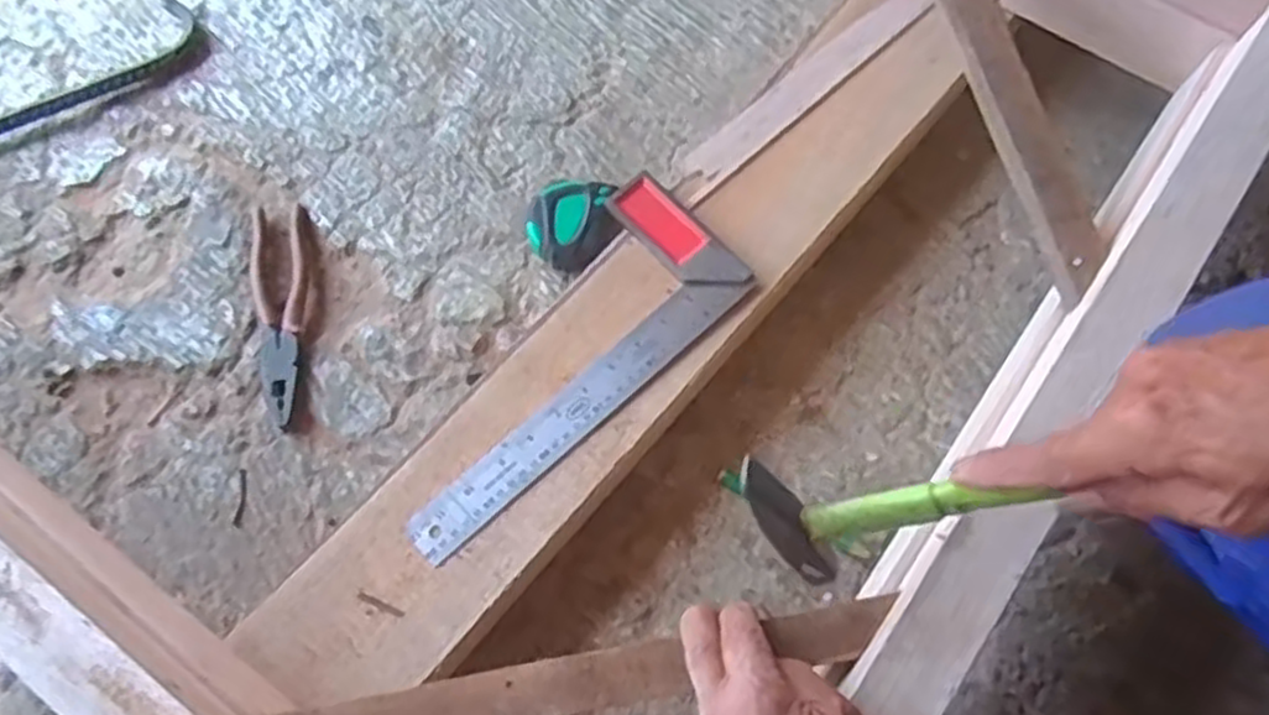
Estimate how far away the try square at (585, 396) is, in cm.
63.7
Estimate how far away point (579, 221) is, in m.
0.700
